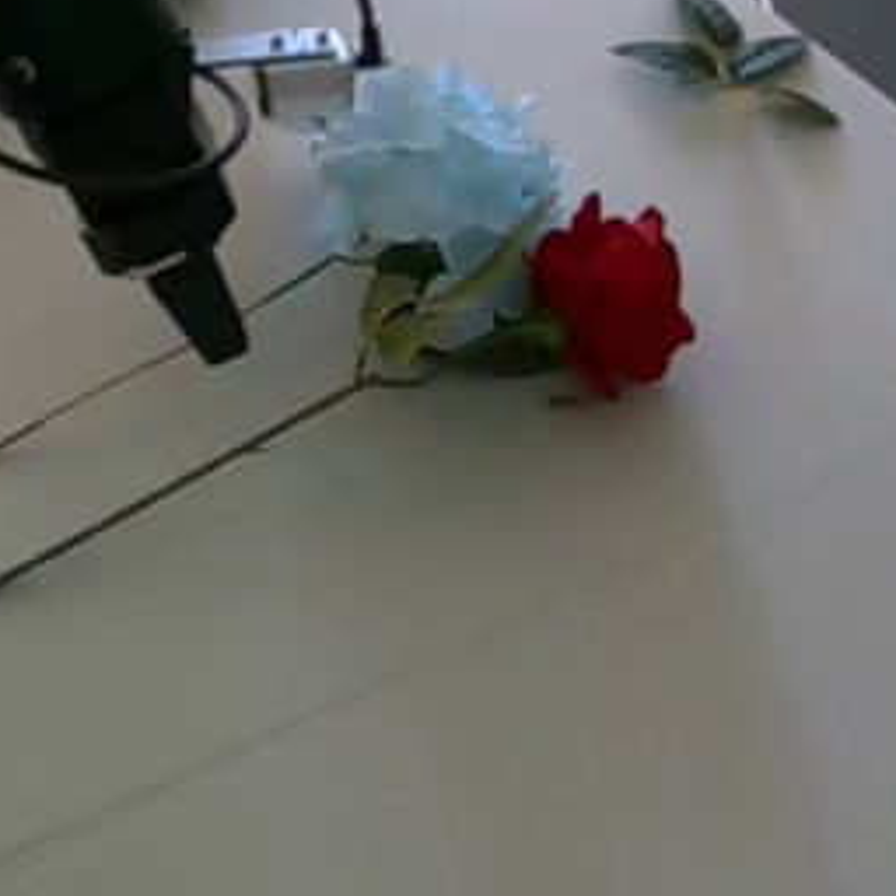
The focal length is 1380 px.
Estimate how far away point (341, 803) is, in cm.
51.3
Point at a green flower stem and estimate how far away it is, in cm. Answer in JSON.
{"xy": [337, 397], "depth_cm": 64.7}
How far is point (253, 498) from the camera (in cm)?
61.5
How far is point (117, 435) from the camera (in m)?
0.65
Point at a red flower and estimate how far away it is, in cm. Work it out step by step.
Pixel: (621, 302)
Opposite edges: (578, 212), (653, 381)
Apparent size = √((653 - 578)² + (381 - 212)²) = 185 px
Real size ≈ 8.1 cm
Depth = focal length × real size / apparent size = 1380 × 8.1 / 185 = 60.4 cm
